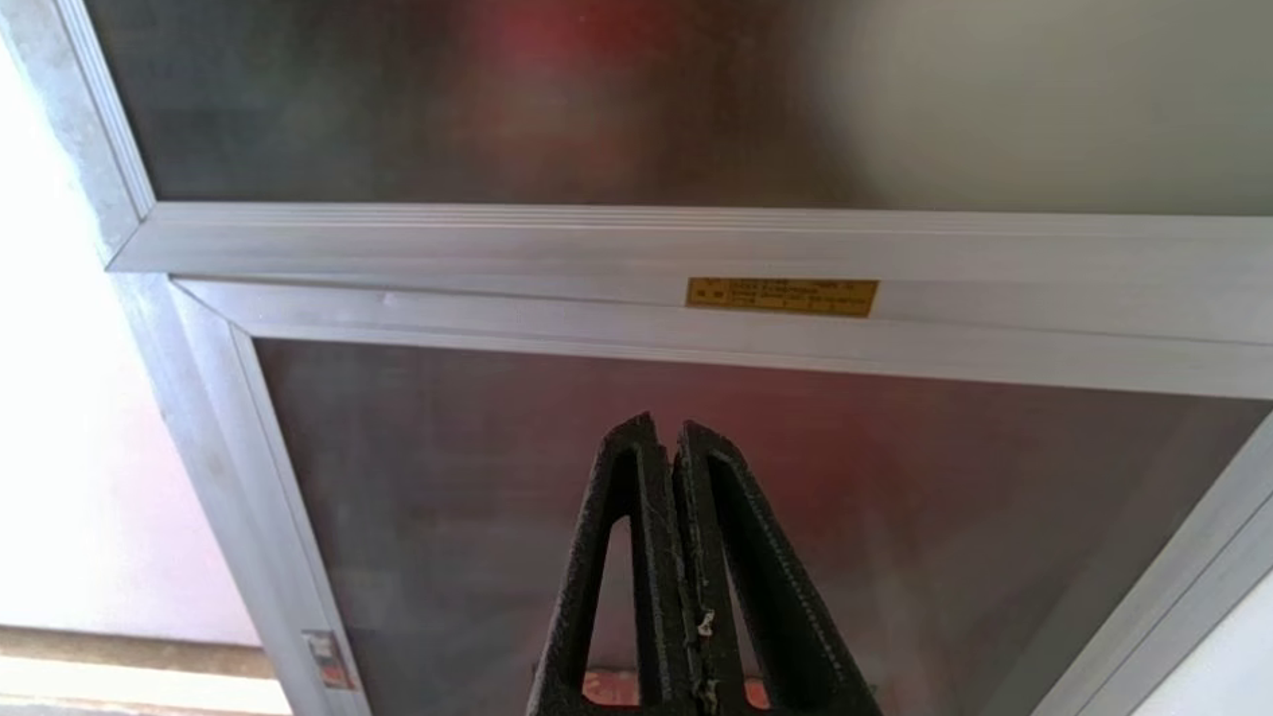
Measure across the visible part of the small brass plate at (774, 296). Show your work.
Actual size ≈ 8.8 cm
Edge pixels: (687, 295), (874, 299)
Apparent size = √((874 − 687)² + (299 − 295)²) = 187 px
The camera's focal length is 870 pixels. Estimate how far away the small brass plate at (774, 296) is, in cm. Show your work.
Distance = focal length × actual size / apparent size = 870 × 8.8 / 187 = 40.9 cm
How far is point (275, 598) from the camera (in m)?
0.644
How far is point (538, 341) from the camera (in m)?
0.442
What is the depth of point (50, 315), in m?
0.768
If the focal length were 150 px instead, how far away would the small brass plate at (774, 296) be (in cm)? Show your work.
Distance = focal length × actual size / apparent size = 150 × 8.8 / 187 = 7.1 cm
